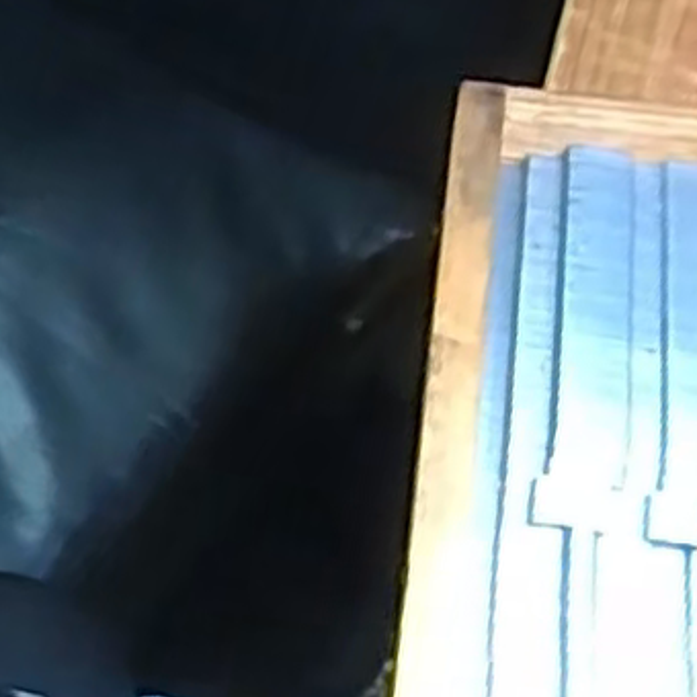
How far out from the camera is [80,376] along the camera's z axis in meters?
0.73

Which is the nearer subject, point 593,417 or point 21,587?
point 593,417

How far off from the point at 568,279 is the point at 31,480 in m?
0.45

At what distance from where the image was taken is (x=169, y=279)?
2.566 feet

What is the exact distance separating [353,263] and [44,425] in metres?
0.21

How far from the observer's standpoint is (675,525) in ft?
0.95

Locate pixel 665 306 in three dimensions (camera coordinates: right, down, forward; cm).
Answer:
(7.5, -1.0, 32.1)

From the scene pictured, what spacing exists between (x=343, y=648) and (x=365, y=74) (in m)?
0.45

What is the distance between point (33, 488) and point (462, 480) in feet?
1.51

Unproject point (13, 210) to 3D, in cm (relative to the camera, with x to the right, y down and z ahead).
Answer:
(-20.0, -8.2, 77.9)

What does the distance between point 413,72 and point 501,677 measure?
27.51 inches

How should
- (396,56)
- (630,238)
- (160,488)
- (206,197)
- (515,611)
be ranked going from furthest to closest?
(396,56) > (206,197) > (160,488) > (630,238) > (515,611)

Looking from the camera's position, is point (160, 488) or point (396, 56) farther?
point (396, 56)

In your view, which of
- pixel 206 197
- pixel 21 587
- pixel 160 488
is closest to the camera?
pixel 21 587

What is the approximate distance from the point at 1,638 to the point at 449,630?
383 mm

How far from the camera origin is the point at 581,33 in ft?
1.26

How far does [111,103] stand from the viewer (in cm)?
85.8

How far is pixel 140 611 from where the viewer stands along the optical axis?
2.106ft

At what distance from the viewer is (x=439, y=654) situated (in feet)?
0.89

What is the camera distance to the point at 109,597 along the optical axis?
0.65 m

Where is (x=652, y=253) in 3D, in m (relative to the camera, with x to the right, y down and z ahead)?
(0.074, -0.023, 0.327)

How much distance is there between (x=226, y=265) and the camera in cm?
79.6
